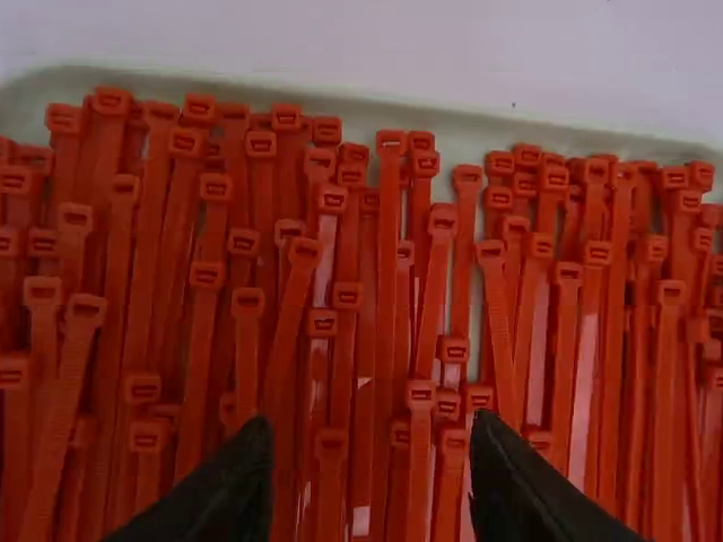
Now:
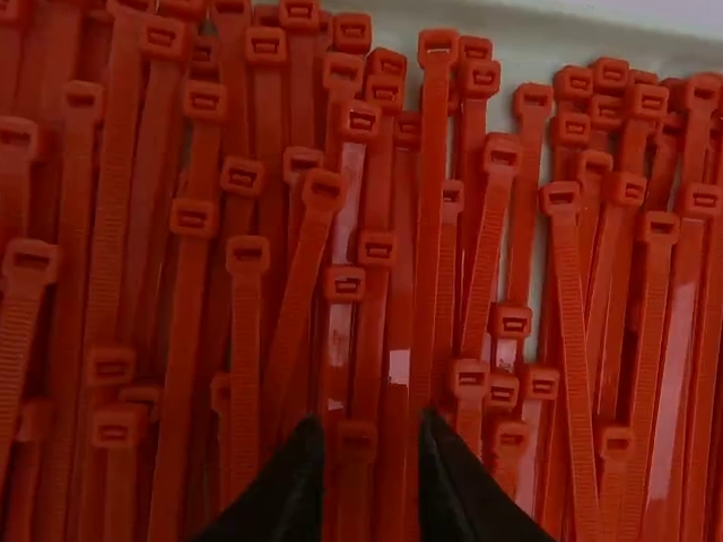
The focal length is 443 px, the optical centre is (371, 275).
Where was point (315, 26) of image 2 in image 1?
[298, 129]
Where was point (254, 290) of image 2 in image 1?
[253, 329]
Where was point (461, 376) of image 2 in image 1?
[414, 393]
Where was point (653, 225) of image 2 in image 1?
[562, 271]
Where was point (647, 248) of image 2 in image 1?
[559, 290]
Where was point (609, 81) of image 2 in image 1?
[526, 161]
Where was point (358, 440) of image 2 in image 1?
[334, 445]
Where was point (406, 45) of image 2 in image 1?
[368, 139]
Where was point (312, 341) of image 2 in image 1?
[297, 367]
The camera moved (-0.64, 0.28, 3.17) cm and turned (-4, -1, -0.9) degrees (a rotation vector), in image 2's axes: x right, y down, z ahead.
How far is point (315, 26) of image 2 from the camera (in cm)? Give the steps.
In image 1: (298, 129)
Lens distortion: small
Corrected for the turn = (298, 129) rotated by (4, 1, 0.9) degrees = (307, 93)
Shift in y = 93 - 26 = 67 px
Pixels from centre = 93 - 275 = -182 px
Depth = (focal length * move down - pixels from centre * move ahead) / shift = (443 * 0.28 - (-182) * 3.17) / 67 = (124.04 - (-576.94)) / 67 = 700.98 / 67 = 10.5 cm
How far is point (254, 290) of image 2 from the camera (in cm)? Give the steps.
In image 1: (253, 329)
Lens distortion: small
Corrected for the turn = (253, 329) rotated by (4, 1, 0.9) degrees = (261, 296)
Shift in x = 261 - 254 = 7 px, too small to triangulate
Depth ~ 9.8 cm
